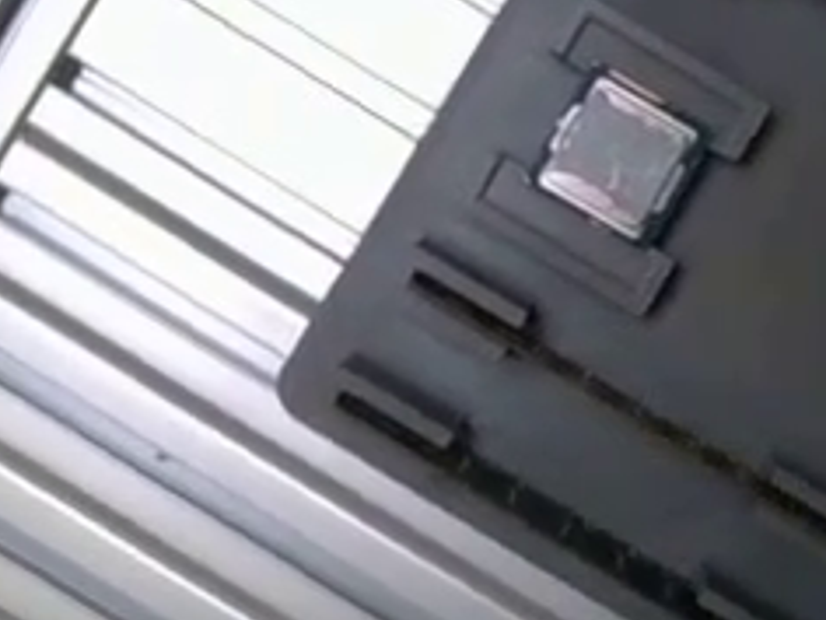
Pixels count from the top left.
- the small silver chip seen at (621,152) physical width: 3.5 cm
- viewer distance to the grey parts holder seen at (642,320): 36.9 cm
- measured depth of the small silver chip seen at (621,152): 35.7 cm
